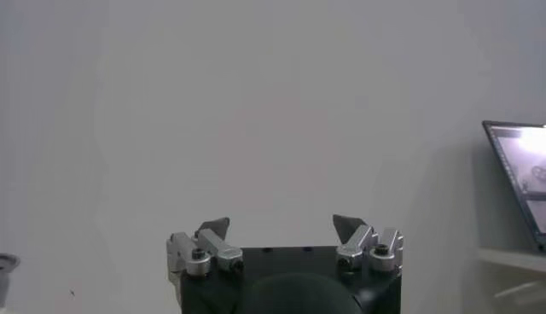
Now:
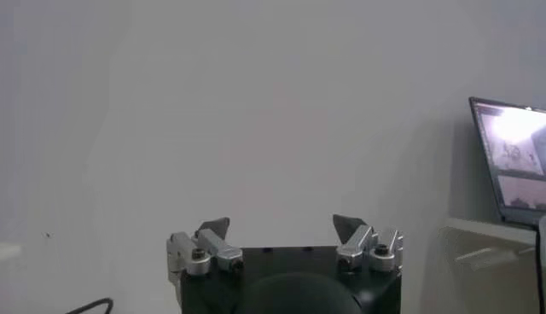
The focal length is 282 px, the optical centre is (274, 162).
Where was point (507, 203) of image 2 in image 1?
[542, 230]
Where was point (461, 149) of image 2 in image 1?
[481, 175]
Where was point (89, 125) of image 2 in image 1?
[109, 179]
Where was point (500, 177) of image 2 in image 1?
[529, 202]
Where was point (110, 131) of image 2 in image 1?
[129, 184]
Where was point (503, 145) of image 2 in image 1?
[527, 168]
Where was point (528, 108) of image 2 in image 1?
[545, 126]
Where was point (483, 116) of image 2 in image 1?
[500, 139]
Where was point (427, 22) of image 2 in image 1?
[428, 53]
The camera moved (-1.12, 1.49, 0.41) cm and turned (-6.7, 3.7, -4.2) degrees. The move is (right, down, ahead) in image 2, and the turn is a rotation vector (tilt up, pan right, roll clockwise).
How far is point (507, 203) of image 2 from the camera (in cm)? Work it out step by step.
Match in image 1: (542, 230)
Lens distortion: small
Without the rotation = (542, 230) rotated by (6.7, -3.7, 4.2) degrees = (500, 210)
Parallax in x = 500 − 507 = -7 px, too small to triangulate
Estimated depth ≈ 50.1 cm
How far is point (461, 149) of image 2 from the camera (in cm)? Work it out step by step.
Match in image 1: (481, 175)
Lens distortion: small
Without the rotation = (481, 175) rotated by (6.7, -3.7, 4.2) degrees = (454, 156)
Parallax in x = 454 − 461 = -7 px, too small to triangulate
Estimated depth ≈ 60.9 cm
